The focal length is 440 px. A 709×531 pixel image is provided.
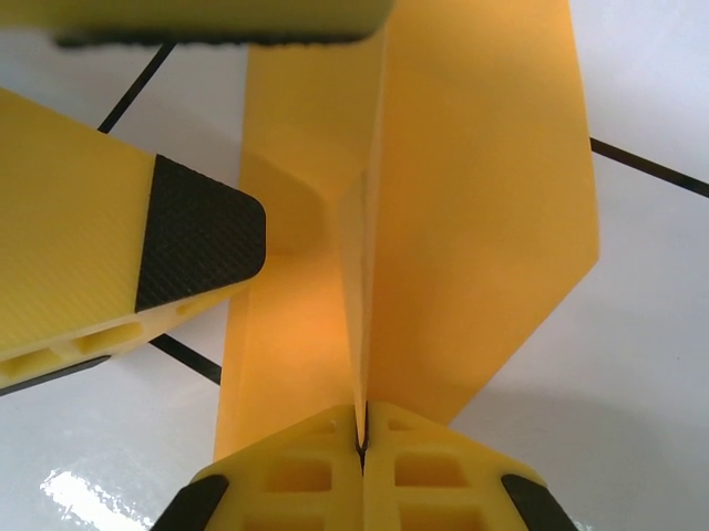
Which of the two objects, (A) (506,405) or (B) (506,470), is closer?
(B) (506,470)

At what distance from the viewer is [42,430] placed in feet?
0.349

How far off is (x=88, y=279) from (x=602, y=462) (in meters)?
0.109

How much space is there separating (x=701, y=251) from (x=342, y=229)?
9.0 cm

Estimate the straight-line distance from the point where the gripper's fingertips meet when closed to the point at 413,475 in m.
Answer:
0.023

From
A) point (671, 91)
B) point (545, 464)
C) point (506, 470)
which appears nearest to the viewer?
point (506, 470)

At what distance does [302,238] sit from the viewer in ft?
0.375

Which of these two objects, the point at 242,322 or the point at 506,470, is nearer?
the point at 506,470

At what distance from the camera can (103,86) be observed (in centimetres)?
13.5

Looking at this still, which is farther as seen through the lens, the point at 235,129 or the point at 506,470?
the point at 235,129

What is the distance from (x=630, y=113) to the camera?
0.120 metres

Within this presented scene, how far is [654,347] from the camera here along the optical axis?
103 millimetres

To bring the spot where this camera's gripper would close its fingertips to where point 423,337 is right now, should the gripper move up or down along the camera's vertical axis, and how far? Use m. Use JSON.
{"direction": "up", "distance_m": 0.018}

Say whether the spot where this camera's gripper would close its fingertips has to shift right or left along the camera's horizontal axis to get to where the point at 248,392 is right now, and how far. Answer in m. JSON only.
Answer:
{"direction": "left", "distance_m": 0.028}

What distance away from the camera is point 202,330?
4.38 inches

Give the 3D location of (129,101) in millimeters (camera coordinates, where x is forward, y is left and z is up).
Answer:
(133, 69, 52)

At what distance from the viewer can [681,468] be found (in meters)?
0.095

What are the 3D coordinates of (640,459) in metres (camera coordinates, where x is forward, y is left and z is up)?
(0.096, -0.064, -0.042)

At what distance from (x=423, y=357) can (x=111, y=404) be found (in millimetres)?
78

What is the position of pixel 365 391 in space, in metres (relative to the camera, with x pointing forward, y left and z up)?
(0.102, -0.003, -0.028)

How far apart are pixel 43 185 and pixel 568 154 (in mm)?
119

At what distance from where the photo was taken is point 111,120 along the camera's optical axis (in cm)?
13.1

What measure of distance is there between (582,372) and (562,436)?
16 mm

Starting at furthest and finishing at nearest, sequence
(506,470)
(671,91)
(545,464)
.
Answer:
(671,91) > (545,464) > (506,470)

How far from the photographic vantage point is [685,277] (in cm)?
10.7

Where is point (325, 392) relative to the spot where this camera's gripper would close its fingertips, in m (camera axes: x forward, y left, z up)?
(0.011, 0.009, 0.005)

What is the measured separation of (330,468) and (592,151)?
0.347 ft
